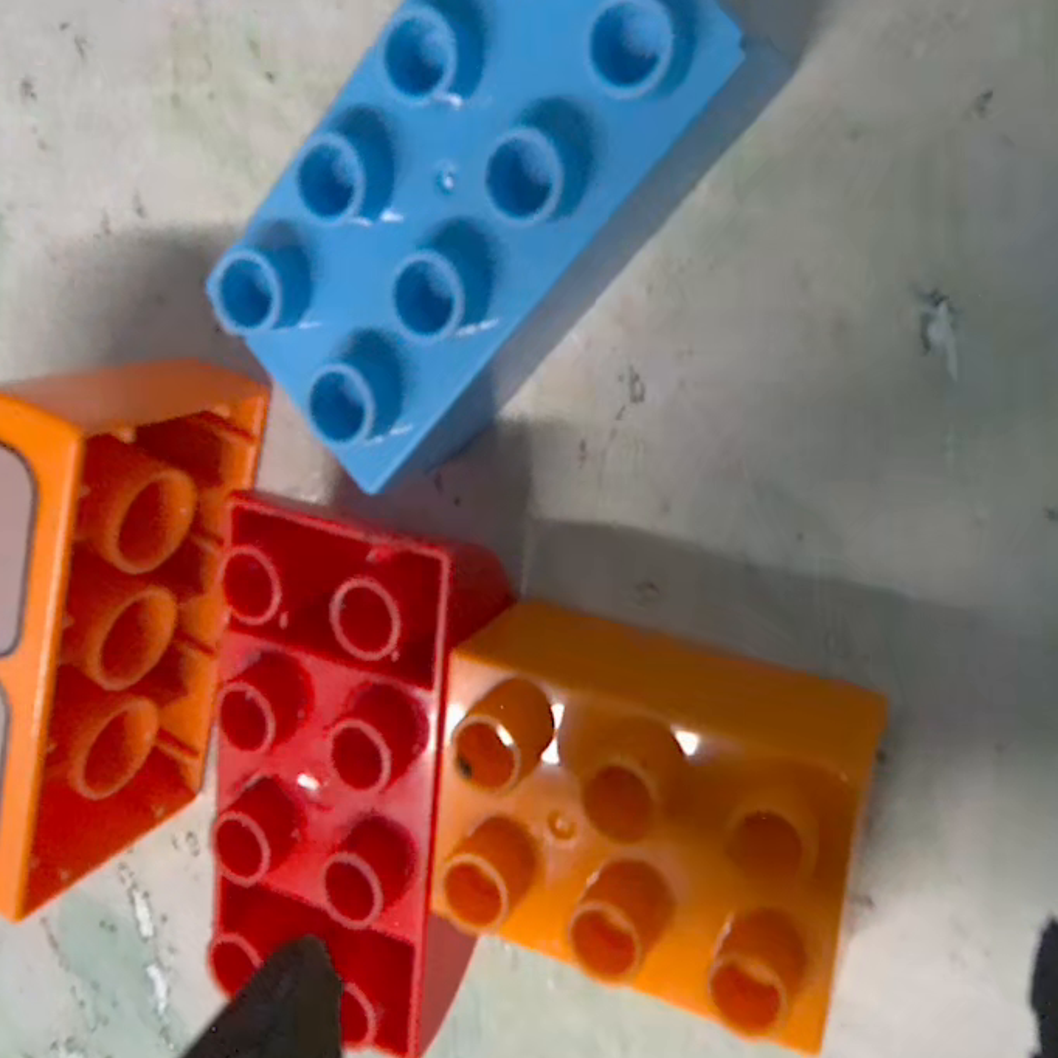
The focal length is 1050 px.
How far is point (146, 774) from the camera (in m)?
0.153
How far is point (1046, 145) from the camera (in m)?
0.109
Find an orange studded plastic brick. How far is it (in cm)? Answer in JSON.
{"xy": [661, 774], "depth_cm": 11.3}
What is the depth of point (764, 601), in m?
0.127
